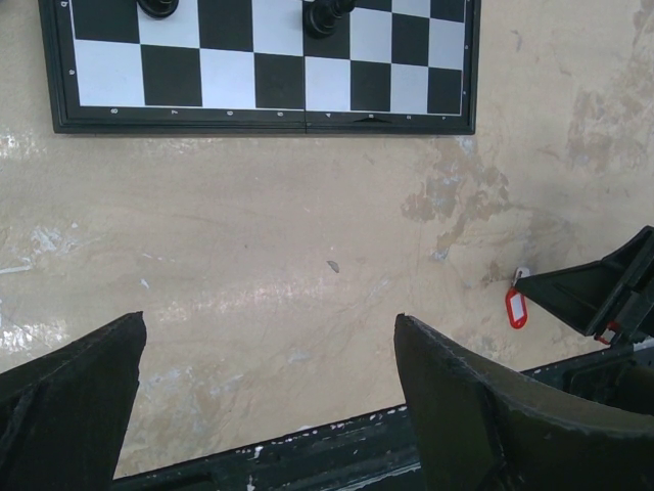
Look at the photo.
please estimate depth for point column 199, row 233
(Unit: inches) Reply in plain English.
Looking through the camera, point column 199, row 233 is about 12.1 in away.

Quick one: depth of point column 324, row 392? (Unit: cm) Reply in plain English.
In this image, the depth of point column 324, row 392 is roughly 37.7 cm.

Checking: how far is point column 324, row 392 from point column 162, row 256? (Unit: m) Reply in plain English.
Taking depth into account, point column 324, row 392 and point column 162, row 256 are 0.181 m apart.

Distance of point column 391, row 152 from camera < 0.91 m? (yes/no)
Yes.

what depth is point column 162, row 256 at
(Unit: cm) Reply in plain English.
In this image, the depth of point column 162, row 256 is roughly 29.7 cm.

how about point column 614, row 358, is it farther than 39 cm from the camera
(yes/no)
Yes.

